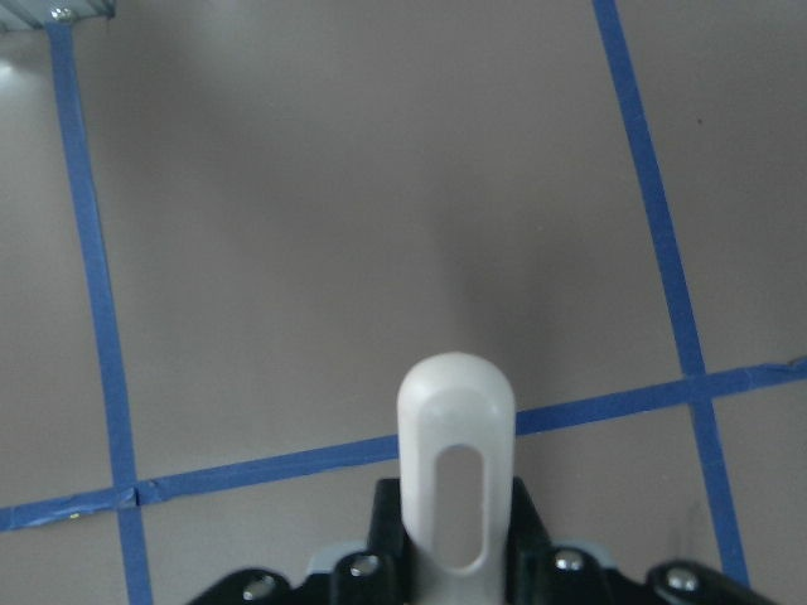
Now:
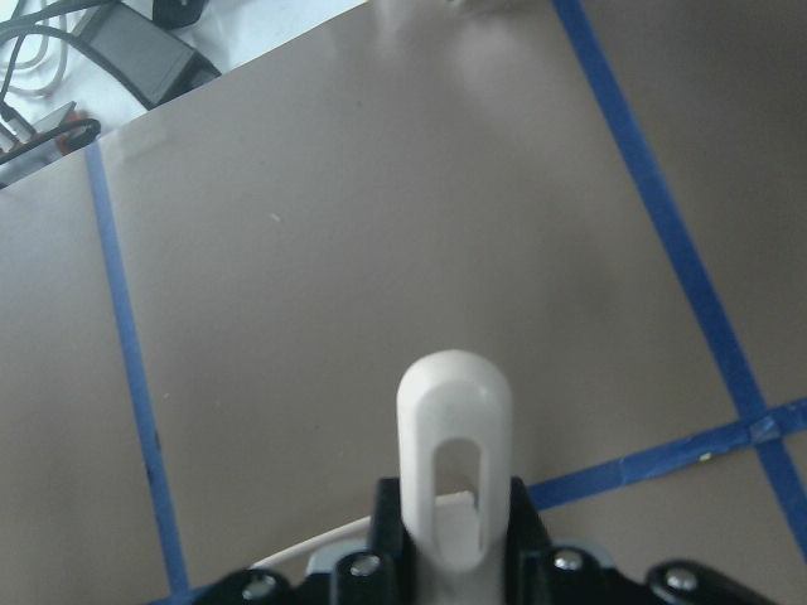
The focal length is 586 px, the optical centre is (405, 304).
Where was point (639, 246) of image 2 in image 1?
[83, 321]
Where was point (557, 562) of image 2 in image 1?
on the gripper
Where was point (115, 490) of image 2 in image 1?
out of view
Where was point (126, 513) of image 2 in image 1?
out of view
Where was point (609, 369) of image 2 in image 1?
[32, 427]
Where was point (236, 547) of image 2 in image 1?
out of view
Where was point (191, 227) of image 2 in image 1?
out of view
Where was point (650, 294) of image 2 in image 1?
[80, 366]
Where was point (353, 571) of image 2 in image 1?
on the gripper
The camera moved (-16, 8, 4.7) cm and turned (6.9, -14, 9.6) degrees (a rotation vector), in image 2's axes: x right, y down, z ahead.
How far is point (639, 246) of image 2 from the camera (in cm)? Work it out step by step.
Match in image 1: (83, 321)
Lens distortion: small
Corrected for the turn = (83, 321) rotated by (-6.9, 14, -9.6) degrees = (259, 425)
Shift in x = 259 - 639 = -380 px
Pixels from centre = 259 - 405 = -146 px
Depth = (focal length × move right - pixels from centre × move ahead) / shift = (586 × (-16) - (-146) × 4.7) / (-380) = (-9376 - (-686.2)) / (-380) = -8689.8 / (-380) = 22.9 cm
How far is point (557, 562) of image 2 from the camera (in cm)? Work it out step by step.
Match in image 1: it moves with the camera, so can't triangulate
Depth by eye ≈ 11.3 cm
